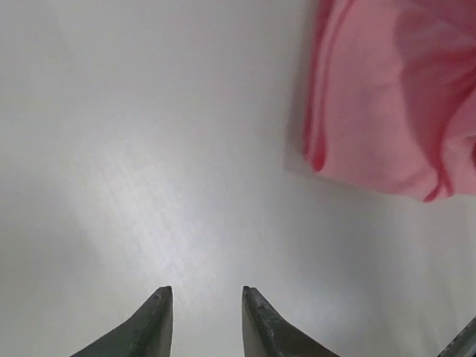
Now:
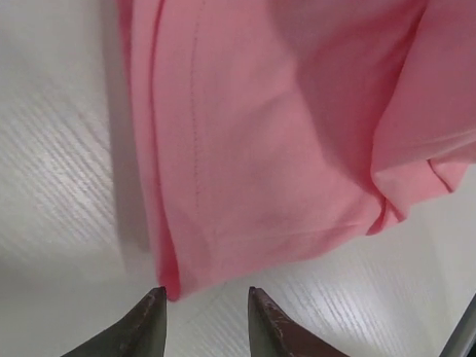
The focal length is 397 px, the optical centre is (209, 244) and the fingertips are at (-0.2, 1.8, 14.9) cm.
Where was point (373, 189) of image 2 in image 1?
[436, 164]
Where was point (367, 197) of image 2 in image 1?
[430, 169]
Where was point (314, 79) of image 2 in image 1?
[410, 82]
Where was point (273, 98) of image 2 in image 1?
[386, 84]
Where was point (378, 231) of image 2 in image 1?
[431, 201]
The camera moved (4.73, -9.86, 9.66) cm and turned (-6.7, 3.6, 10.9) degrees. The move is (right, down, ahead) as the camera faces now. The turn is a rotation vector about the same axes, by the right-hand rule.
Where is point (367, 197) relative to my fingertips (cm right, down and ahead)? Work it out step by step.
Same point in image 1: (430, 169)
Lens distortion: small
Corrected for the turn = (430, 169) rotated by (6.7, -3.6, -10.9) degrees = (383, 84)
Shift in y = 84 - 197 = -113 px
Pixels from centre = 84 - 244 = -160 px
Depth = (focal length * move down - pixels from centre * move ahead) / shift = (397 * (-9.86) - (-160) * 9.66) / (-113) = (-3914.42 - (-1545.6)) / (-113) = -2368.82 / (-113) = 21.0 cm
Right of the camera = (x - centre x) * depth / focal length = (367 - 209) * 21.0 / 397 = 8.4 cm
Down from the camera = (y - centre y) * depth / focal length = (197 - 244) * 21.0 / 397 = -2.5 cm
From the fingertips = (right, down, depth) - fingertips = (8.4, -2.5, 21.0) - (-0.2, 1.8, 14.9) = (8.6, -4.3, 6.1) cm
Is that point where the fingertips would close? no
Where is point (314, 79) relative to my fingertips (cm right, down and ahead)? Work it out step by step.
Same point in image 1: (410, 82)
Lens distortion: small
Corrected for the turn = (410, 82) rotated by (6.7, -3.6, -10.9) degrees = (352, -4)
Shift in y = -4 - 79 = -83 px
Pixels from centre = -4 - 244 = -248 px
Depth = (focal length * move down - pixels from centre * move ahead) / shift = (397 * (-9.86) - (-248) * 9.66) / (-83) = (-3914.42 - (-2395.68)) / (-83) = -1518.74 / (-83) = 18.3 cm
Right of the camera = (x - centre x) * depth / focal length = (314 - 209) * 18.3 / 397 = 4.8 cm
Down from the camera = (y - centre y) * depth / focal length = (79 - 244) * 18.3 / 397 = -7.6 cm
From the fingertips = (right, down, depth) - fingertips = (4.8, -7.6, 18.3) - (-0.2, 1.8, 14.9) = (5.0, -9.4, 3.4) cm
Is that point where the fingertips would close? no
